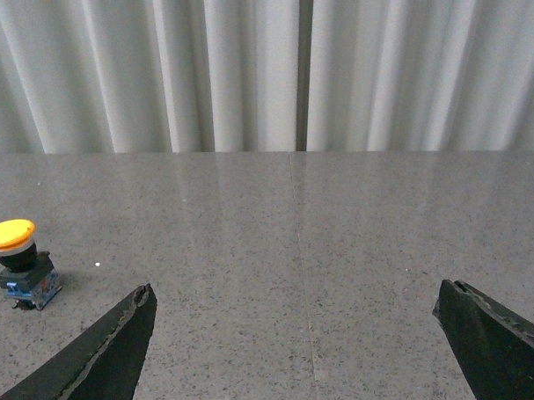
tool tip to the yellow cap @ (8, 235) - 11 inches
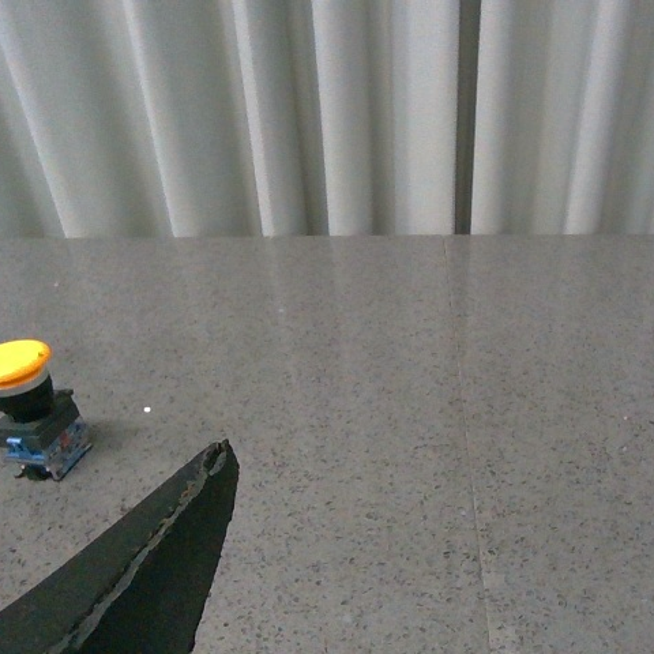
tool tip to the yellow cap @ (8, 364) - 11 inches
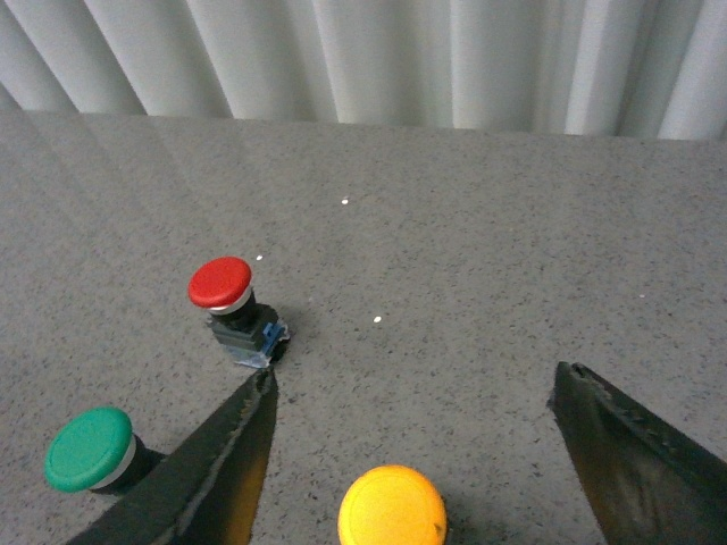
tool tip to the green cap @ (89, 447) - 7 inches
